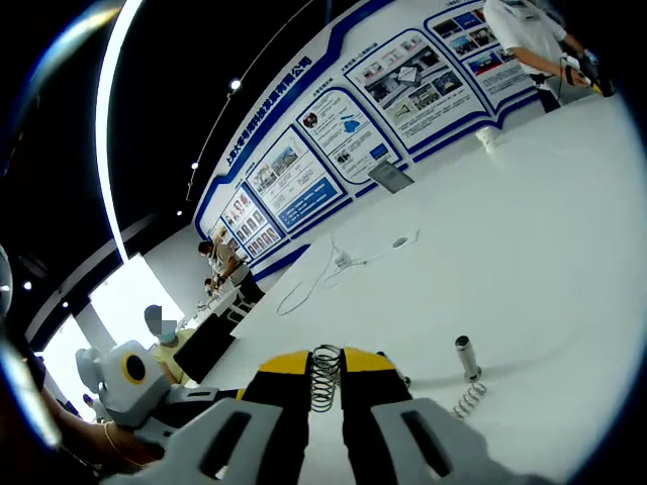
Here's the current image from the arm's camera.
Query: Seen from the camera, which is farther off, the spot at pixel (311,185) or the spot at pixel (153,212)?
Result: The spot at pixel (153,212) is more distant.
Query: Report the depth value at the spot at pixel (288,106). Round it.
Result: It's 7 ft away.
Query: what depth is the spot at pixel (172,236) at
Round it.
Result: 13 ft.
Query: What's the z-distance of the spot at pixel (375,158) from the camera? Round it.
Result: About 7 ft.
